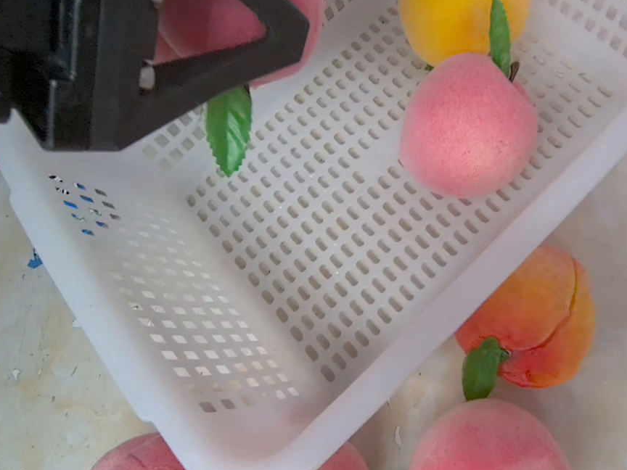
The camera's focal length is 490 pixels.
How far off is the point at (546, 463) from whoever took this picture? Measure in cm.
19.0
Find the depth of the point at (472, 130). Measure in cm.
25.2
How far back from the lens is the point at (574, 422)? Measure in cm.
24.5
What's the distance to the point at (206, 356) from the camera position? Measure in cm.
25.8
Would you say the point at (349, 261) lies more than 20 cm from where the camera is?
yes
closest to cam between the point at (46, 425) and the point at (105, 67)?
point at (105, 67)
